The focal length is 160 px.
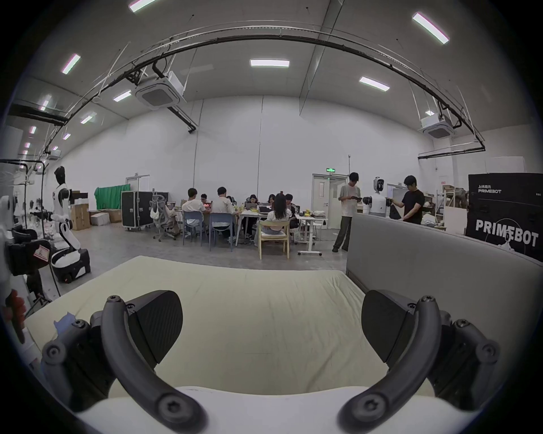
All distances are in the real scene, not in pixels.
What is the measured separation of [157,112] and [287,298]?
916.7 cm

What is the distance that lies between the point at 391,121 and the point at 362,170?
362.2 cm

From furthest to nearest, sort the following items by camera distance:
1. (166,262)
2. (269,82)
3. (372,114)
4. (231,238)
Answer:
(372,114)
(269,82)
(231,238)
(166,262)

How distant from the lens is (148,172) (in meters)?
5.825

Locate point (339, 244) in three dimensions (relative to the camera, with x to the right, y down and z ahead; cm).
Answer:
(156.8, 63.4, 349.2)

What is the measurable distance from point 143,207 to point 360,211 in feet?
25.413

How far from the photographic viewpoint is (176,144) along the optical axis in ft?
18.774

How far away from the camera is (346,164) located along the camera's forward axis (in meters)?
5.976

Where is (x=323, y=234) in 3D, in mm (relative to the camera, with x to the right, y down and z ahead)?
(1802, 577, 5396)

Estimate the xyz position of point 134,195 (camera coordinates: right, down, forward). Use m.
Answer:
(-4.292, -0.686, 3.837)

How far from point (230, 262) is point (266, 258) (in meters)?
0.704

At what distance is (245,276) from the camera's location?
1182 mm

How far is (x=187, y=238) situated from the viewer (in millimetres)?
3995

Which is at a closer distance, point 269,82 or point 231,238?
point 231,238

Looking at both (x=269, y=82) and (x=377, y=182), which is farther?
(x=269, y=82)

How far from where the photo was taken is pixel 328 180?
6.154 m

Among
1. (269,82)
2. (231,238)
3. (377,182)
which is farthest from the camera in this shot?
(269,82)

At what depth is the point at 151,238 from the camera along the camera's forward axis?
364.9 cm

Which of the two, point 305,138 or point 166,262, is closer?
point 166,262

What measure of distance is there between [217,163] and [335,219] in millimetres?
5302

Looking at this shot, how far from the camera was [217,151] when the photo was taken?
581.6cm

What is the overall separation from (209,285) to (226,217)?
224.5 cm

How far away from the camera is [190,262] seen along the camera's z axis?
2496 mm
